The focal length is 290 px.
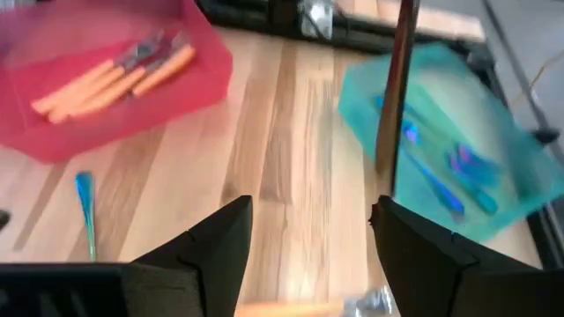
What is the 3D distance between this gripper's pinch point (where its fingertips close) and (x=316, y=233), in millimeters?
233

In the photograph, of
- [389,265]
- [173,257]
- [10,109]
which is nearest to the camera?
[173,257]

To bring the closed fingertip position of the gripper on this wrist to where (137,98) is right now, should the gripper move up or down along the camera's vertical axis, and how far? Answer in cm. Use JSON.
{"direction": "up", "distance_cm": 8.7}

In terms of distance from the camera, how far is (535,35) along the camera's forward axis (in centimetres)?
239.9

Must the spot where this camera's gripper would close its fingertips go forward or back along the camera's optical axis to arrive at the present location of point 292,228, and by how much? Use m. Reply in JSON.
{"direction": "forward", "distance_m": 0.220}

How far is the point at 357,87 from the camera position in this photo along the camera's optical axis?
0.365 m

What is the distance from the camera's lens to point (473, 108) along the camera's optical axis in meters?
0.426

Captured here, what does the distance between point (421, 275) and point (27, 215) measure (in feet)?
1.231

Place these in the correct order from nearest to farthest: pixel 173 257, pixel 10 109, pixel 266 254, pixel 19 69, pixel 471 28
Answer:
pixel 173 257, pixel 266 254, pixel 10 109, pixel 19 69, pixel 471 28

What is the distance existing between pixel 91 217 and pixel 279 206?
203mm

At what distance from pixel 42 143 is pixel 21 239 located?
0.098m

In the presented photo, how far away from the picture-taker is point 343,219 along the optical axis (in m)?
0.344

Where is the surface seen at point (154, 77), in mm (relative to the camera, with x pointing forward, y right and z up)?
(384, -176, 112)

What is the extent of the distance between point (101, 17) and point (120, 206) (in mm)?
276

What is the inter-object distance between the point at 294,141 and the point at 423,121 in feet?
0.681

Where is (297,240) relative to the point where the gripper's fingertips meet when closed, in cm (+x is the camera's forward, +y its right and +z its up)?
(21.4, 0.4, -7.3)

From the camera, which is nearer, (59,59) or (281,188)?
(281,188)

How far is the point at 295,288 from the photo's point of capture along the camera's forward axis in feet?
0.981

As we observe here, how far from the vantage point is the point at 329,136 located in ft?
1.312

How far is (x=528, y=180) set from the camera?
14.91 inches

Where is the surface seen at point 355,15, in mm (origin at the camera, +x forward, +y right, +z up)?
(540, 134, 275)

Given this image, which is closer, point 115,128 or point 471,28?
point 115,128

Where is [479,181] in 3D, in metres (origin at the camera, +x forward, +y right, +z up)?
(0.398, 0.273, -0.030)

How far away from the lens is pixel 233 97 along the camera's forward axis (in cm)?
40.8

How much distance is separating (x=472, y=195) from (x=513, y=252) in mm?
81

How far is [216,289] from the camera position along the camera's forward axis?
70 mm

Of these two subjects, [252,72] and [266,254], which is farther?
[252,72]
